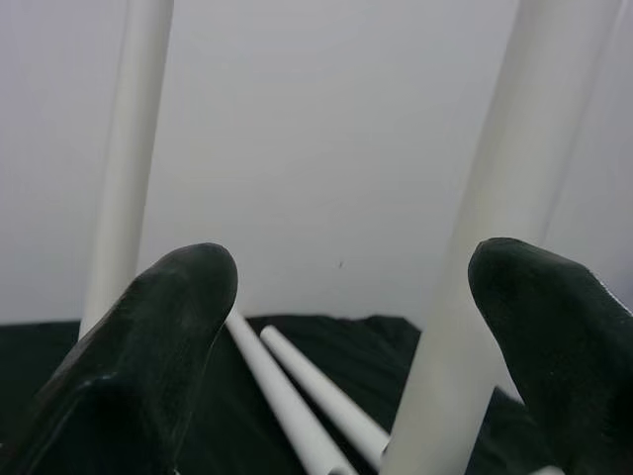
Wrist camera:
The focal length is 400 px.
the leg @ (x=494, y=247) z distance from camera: 92 mm
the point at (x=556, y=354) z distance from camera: 69 mm
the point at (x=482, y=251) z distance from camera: 96 mm
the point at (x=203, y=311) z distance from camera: 77 mm
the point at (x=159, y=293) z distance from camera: 70 mm
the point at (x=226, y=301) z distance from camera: 88 mm
